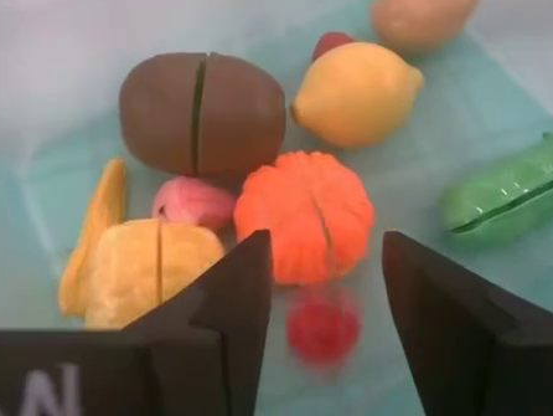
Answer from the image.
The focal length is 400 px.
A horizontal scan of the image sees the lemon before the green pod. At which edge, left or right, does the scan finish?
right
Reading the image from its left edge, does the brown kiwi come later than the green pod?
no
Tapping the potato on its right edge sends it which way, toward the centre or away from the centre of the image?
toward the centre
If I want a cropped picture showing the lemon without the brown kiwi, should I cut from the left or right side?
left
Would cropping away the right half of this picture keep the potato in view?
no
